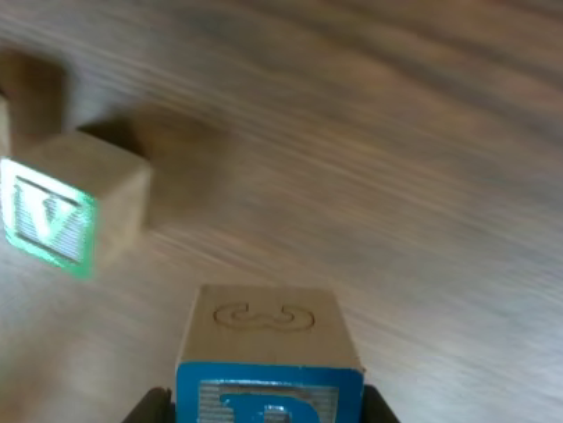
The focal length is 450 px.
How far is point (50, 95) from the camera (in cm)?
14.5
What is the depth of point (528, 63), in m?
0.100
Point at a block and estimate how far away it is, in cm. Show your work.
Location: (268, 366)
Edge pixels: (177, 392), (362, 392)
Apparent span = 362 - 177 = 185 px
Actual span ≈ 3.0 cm
Depth = focal length · actual span / apparent span = 450 · 3.0 / 185 = 7.3 cm
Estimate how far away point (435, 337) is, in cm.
14.3
